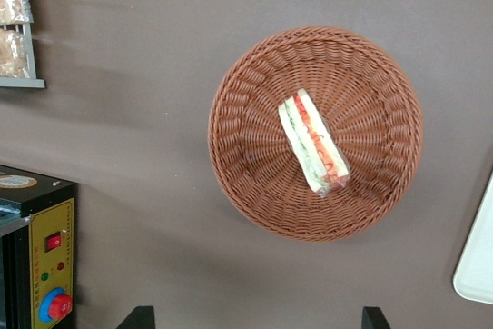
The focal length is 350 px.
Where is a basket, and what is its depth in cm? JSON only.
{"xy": [241, 172], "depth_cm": 54.3}
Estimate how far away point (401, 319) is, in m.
0.609
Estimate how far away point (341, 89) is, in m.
0.503
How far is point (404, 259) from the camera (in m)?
0.577
